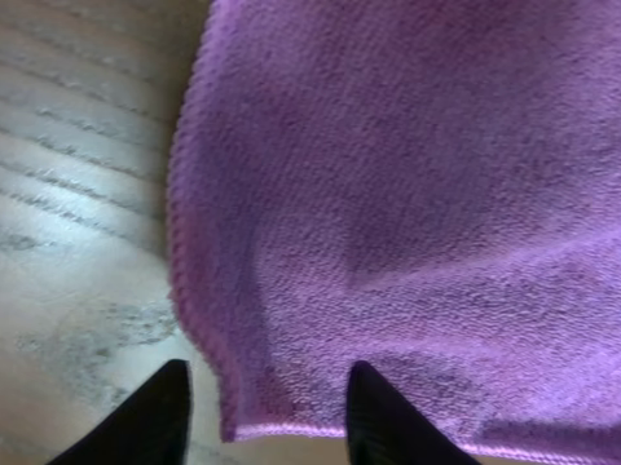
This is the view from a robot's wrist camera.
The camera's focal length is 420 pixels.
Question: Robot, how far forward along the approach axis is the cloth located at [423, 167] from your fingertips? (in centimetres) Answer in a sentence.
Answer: Along the gripper's pointing direction, the cloth located at [423, 167] lies ahead of the fingertips by 2.8 cm.

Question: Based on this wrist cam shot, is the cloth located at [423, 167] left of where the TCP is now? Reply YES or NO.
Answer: NO

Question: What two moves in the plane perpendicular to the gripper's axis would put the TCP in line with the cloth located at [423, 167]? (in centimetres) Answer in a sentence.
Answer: The sideways and vertical offset from the gripper's axis to the cloth located at [423, 167] is 3.9 cm right and 4.2 cm up.

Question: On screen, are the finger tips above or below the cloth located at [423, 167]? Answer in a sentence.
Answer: In the picture, the finger tips are below the cloth located at [423, 167].

